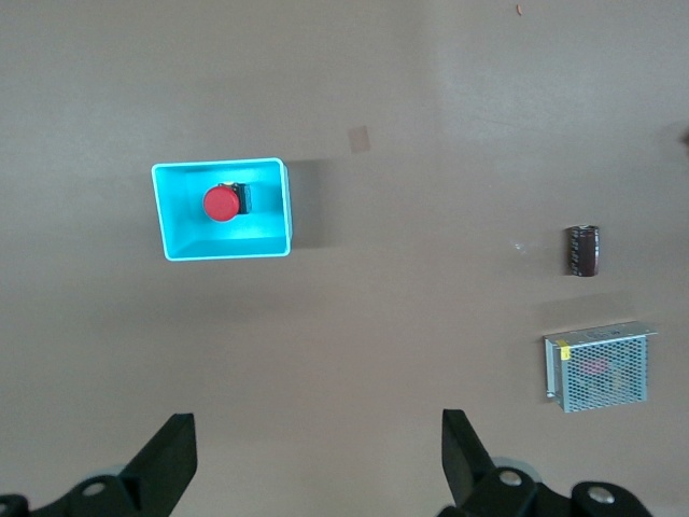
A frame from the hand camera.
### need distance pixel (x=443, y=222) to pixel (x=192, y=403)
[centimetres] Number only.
43.2

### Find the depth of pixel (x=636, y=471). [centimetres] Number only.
62.0

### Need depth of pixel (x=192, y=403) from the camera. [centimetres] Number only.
59.6

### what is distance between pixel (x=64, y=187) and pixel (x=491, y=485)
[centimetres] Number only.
59.4

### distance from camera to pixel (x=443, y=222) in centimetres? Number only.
52.9

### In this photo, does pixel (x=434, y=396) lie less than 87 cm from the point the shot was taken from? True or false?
true

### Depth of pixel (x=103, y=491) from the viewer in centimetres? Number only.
10.2

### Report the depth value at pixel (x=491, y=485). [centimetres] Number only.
10.2

